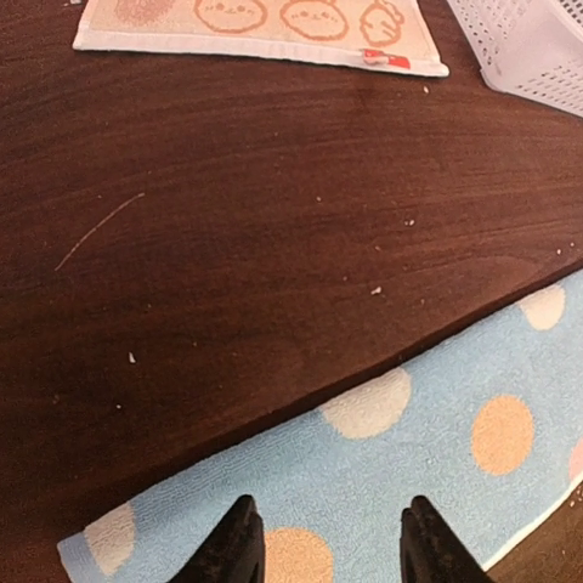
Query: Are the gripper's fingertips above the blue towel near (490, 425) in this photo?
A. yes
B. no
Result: B. no
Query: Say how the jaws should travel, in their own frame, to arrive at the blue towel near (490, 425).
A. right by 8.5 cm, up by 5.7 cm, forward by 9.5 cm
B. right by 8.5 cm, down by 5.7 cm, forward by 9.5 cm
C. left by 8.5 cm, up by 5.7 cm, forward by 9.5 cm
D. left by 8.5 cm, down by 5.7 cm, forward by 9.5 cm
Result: B. right by 8.5 cm, down by 5.7 cm, forward by 9.5 cm
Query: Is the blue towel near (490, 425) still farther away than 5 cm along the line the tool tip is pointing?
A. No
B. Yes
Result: B. Yes
